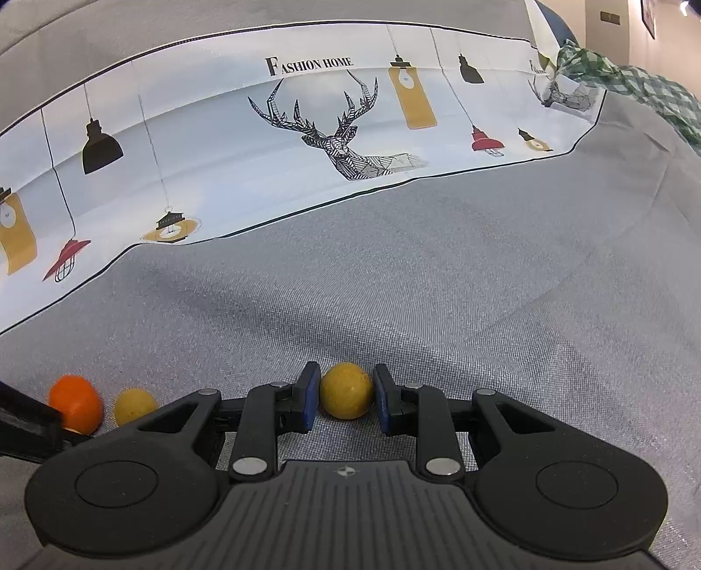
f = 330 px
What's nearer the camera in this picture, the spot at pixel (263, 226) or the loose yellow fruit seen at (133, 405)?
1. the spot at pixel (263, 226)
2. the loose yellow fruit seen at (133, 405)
2

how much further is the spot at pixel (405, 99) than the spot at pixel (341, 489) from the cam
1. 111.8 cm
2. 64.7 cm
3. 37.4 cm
3

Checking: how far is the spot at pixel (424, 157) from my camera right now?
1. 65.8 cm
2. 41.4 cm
2

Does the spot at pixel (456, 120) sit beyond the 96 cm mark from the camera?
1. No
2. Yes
1

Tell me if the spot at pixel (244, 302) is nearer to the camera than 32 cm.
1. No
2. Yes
2

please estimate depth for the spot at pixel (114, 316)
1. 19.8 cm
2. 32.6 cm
1

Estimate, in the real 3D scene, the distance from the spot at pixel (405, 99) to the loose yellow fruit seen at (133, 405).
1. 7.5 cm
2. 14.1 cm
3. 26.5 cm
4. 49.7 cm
4

